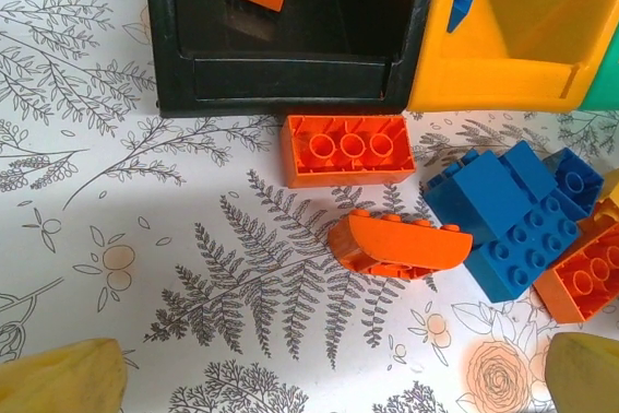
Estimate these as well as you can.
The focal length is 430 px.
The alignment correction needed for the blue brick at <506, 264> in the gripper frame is 0.090 m right and 0.054 m down.
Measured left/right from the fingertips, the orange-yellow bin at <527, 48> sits 0.130 m right.
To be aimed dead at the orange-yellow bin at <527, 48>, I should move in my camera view up.
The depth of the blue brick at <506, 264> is 0.219 m.
